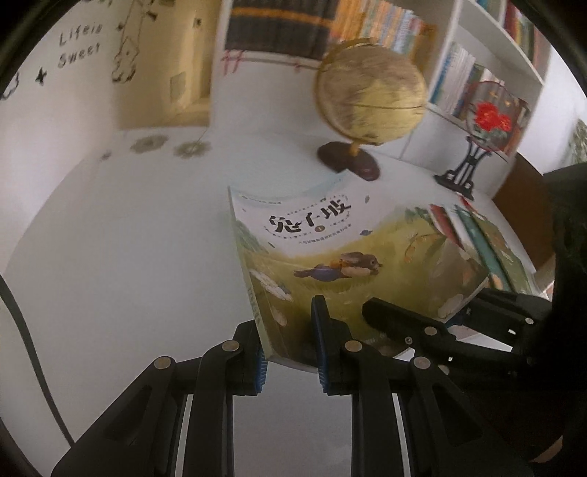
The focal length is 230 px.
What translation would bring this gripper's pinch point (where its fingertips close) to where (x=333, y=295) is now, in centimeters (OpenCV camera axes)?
(2.8, -0.2, 1.1)

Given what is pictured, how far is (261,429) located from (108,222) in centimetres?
29.8

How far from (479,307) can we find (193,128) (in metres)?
0.57

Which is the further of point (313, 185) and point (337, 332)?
point (313, 185)

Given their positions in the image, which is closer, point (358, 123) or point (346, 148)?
point (358, 123)

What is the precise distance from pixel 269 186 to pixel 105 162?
0.35 metres

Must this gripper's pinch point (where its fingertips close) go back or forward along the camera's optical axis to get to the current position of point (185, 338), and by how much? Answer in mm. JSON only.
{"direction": "forward", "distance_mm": 38}

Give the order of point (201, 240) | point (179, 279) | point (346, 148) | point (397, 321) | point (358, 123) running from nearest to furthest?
point (397, 321) < point (179, 279) < point (201, 240) < point (358, 123) < point (346, 148)

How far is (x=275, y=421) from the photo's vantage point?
13.8cm

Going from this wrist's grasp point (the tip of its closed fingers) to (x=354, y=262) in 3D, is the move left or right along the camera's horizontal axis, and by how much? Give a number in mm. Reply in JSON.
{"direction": "right", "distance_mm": 47}

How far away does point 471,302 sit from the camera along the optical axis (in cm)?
10.0

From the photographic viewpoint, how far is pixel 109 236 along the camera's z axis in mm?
215

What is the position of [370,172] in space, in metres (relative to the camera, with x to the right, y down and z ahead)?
(0.155, -0.140, 0.406)

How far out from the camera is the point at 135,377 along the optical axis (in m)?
0.13

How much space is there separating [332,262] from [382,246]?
0.04m

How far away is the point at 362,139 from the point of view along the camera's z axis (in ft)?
1.19

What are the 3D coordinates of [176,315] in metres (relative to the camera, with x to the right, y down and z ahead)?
(-0.105, 0.065, 0.180)

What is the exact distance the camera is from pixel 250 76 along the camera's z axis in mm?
366

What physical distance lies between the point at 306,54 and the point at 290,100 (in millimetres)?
114

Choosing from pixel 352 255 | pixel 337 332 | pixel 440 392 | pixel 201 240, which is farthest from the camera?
pixel 201 240

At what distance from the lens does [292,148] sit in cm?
43.3

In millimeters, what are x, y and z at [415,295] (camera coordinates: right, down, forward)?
(78, 32, 124)

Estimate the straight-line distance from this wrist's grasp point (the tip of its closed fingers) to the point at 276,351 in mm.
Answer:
51

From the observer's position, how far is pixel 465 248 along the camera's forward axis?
0.937 feet

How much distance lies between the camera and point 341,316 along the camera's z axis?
0.431 feet

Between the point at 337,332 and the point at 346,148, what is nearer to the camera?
the point at 337,332

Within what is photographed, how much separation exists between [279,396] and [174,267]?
0.527ft
